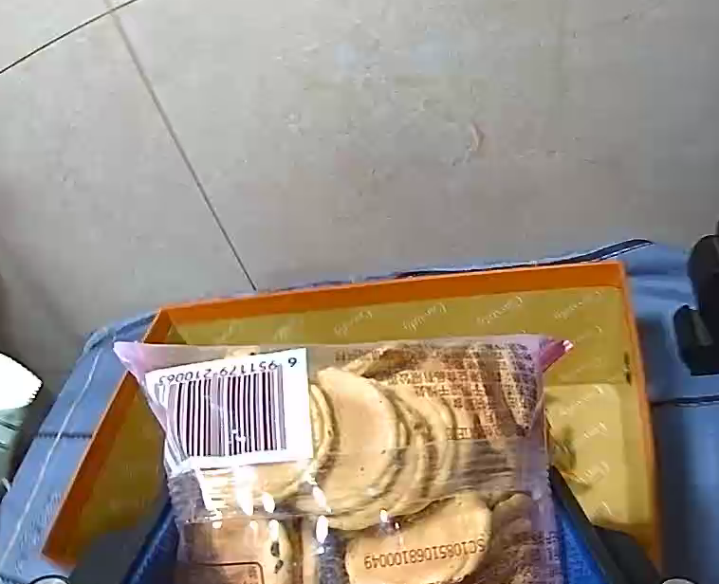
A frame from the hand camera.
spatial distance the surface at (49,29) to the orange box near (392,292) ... 14 in.
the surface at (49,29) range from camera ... 16 in.
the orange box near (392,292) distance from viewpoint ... 15 in.
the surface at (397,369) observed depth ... 4 in.
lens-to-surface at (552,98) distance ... 14 in.
